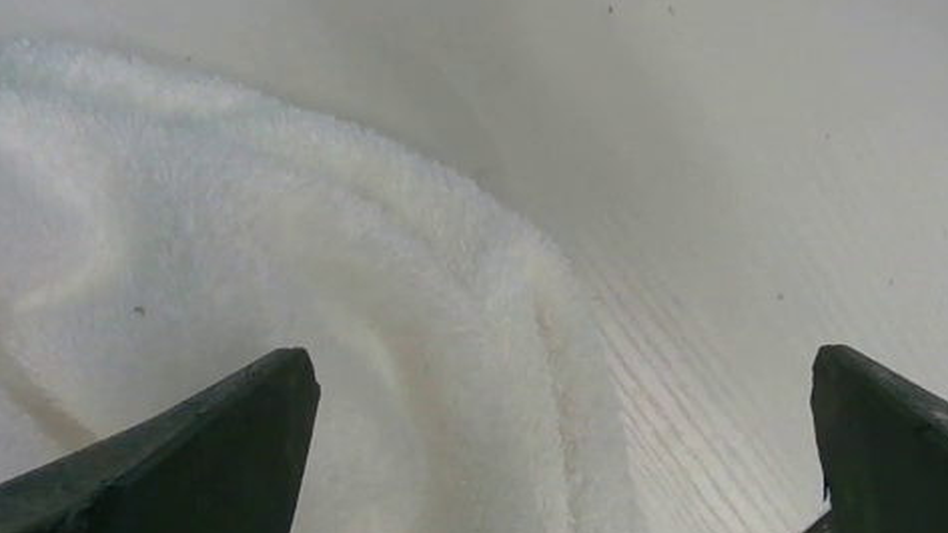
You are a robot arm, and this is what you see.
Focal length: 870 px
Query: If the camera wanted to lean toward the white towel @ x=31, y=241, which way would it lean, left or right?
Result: Left.
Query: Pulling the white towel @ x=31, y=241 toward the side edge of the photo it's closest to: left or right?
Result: Left.
